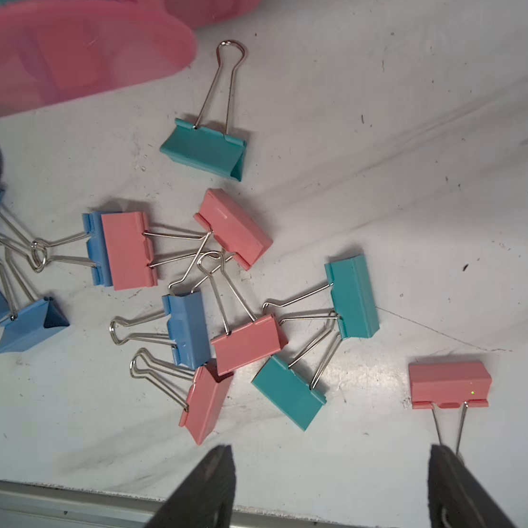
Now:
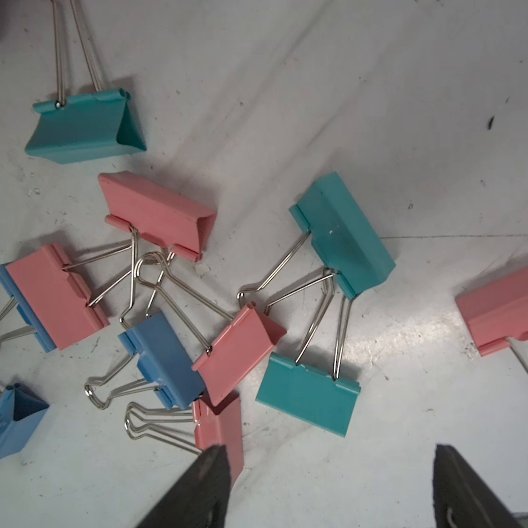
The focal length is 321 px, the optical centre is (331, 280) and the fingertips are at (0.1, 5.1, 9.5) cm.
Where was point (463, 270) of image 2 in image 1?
[419, 348]
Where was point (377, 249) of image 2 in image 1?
[372, 313]
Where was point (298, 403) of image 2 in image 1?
[279, 395]
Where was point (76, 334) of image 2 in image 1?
[131, 283]
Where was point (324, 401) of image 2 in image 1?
[298, 401]
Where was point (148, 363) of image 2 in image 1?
[178, 326]
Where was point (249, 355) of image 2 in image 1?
[259, 349]
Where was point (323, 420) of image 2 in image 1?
[293, 414]
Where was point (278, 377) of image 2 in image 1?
[272, 372]
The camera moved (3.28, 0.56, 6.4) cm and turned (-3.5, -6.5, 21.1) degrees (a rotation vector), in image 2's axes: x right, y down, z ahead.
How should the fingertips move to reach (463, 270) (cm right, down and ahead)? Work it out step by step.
Match in image 1: (419, 348)
Lens distortion: small, but non-square pixels can throw off triangulation
Estimated depth ≈ 14.9 cm
Right of the camera = (x − centre x) × depth ÷ focal length = (463 − 331) × 14.9 ÷ 321 = 6.1 cm
Down from the camera = (y − centre y) × depth ÷ focal length = (270 − 280) × 14.9 ÷ 321 = -0.5 cm
From the fingertips = (right, down, depth) − fingertips = (6.1, -0.5, 14.9) − (0.1, 5.1, 9.5) = (6.0, -5.6, 5.4) cm
Would the fingertips close on that exact spot? no
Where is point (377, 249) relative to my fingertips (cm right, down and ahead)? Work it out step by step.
Match in image 1: (372, 313)
Lens distortion: small
With the camera's turn undone = (372, 313) rotated by (3.5, 6.5, -21.1) degrees = (415, 270)
Parallax in x = 415 − 377 = 38 px
Pixels from centre = 415 − 331 = 84 px
Depth = (focal length × move right − pixels from centre × move ahead) ÷ parallax = (321 × 3.28 − 84 × 6.4) ÷ 38 = (1052.88 − 537.6) ÷ 38 = 515.28 ÷ 38 = 13.6 cm
Right of the camera = (x − centre x) × depth ÷ focal length = (377 − 331) × 13.6 ÷ 321 = 1.9 cm
Down from the camera = (y − centre y) × depth ÷ focal length = (249 − 280) × 13.6 ÷ 321 = -1.3 cm
From the fingertips = (right, down, depth) − fingertips = (1.9, -1.3, 13.6) − (0.1, 5.1, 9.5) = (1.8, -6.4, 4.1) cm
Would the fingertips close on that exact spot? no
